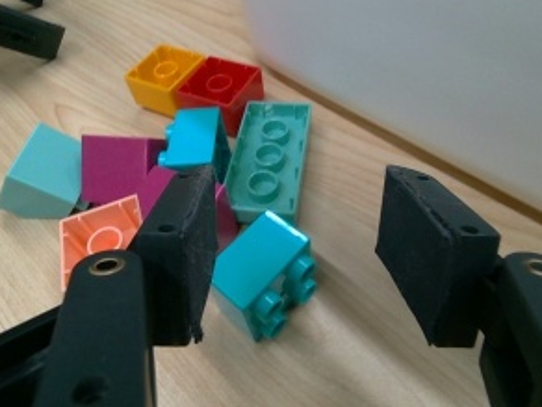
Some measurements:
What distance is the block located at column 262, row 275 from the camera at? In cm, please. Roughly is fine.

~12cm

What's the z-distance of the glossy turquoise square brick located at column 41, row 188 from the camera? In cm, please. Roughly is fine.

~17cm

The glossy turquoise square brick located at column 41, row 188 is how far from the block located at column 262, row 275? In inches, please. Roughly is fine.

~4in

